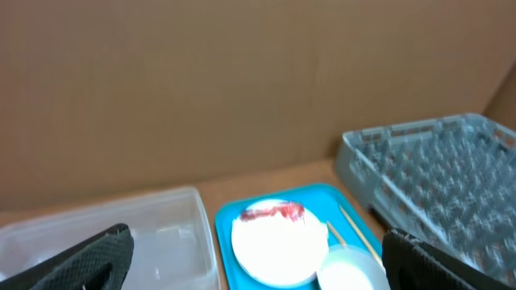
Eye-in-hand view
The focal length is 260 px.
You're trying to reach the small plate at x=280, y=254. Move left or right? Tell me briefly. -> My answer: right.
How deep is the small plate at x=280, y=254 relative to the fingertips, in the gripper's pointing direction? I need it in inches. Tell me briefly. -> 11.4 in more.
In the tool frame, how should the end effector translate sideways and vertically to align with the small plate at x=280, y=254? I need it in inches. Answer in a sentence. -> Go 1.6 in right and 13.4 in down.
